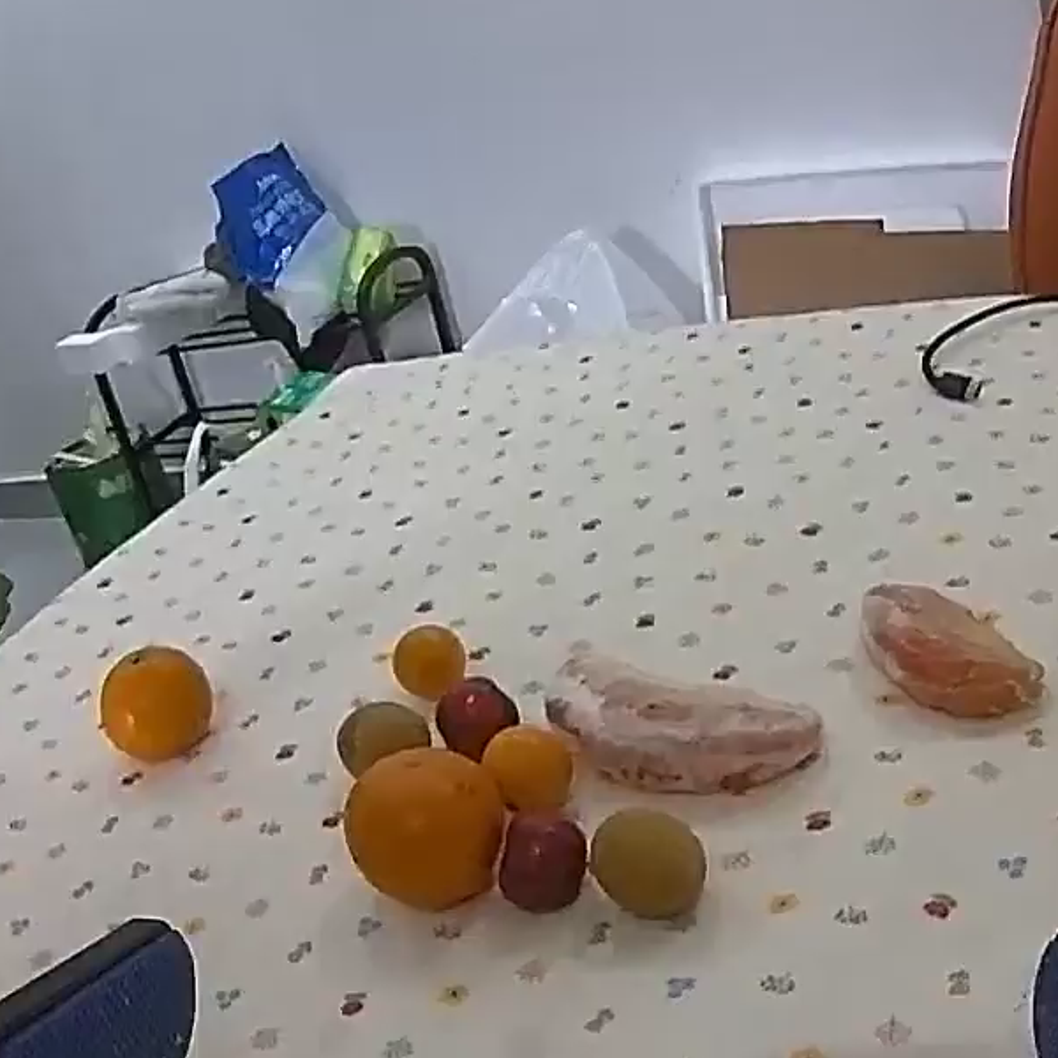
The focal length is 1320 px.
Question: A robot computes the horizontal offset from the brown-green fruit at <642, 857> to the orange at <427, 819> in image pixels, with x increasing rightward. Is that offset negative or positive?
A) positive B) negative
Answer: B) negative

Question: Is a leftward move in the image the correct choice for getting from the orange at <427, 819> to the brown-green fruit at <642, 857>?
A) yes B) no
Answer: B) no

